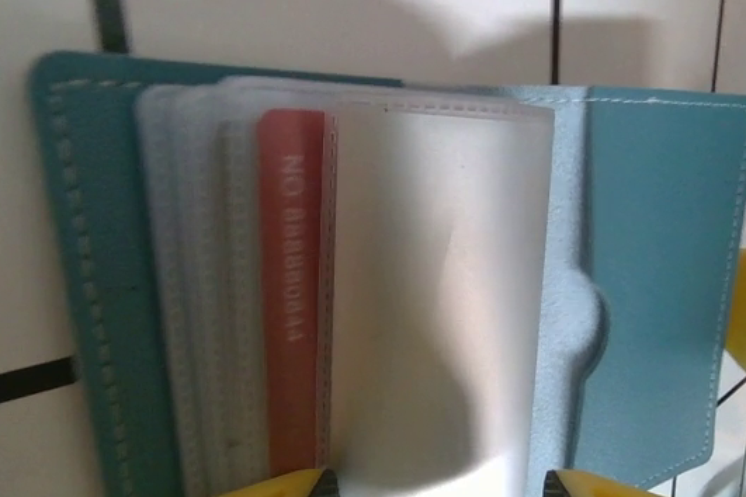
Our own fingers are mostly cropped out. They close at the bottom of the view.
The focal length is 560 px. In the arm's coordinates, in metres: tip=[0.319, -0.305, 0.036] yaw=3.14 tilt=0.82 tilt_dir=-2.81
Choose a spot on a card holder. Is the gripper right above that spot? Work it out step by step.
Card holder: at (659, 275)
Going straight down, the gripper lands at: (439, 494)
Error right in the picture ≈ 0.070 m
Error up in the picture ≈ 0.028 m
Picture right, in the arm's axes = (cos(yaw), sin(yaw)) = (cos(3.14), sin(3.14)) = (-1.000, 0.002)
Picture up, in the arm's axes = (-sin(yaw), cos(yaw)) = (-0.002, -1.000)
Move = error right · picture right + error up · picture up = 0.070 · (-1.000, 0.002) + 0.028 · (-0.002, -1.000) = (-0.070, -0.028) m
Goal = tip + move = (0.319, -0.305) + (-0.070, -0.028) = (0.249, -0.333) m
Length of the move = √((-0.070)² + (-0.028)²) = 0.075 m
Lined up (within 0.02 m)? 0.075 ≥ 0.02, so no
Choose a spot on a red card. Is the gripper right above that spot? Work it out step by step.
Red card: at (291, 289)
Going straight down, the gripper lands at: (439, 494)
Error right in the picture ≈ -0.016 m
Error up in the picture ≈ 0.036 m
Picture right, in the arm's axes = (cos(yaw), sin(yaw)) = (cos(3.14), sin(3.14)) = (-1.000, 0.002)
Picture up, in the arm's axes = (-sin(yaw), cos(yaw)) = (-0.002, -1.000)
Move = error right · picture right + error up · picture up = -0.016 · (-1.000, 0.002) + 0.036 · (-0.002, -1.000) = (0.016, -0.036) m
Goal = tip + move = (0.319, -0.305) + (0.016, -0.036) = (0.335, -0.341) m
Length of the move = √(0.016² + (-0.036)²) = 0.039 m
Lined up (within 0.02 m)? 0.039 ≥ 0.02, so no
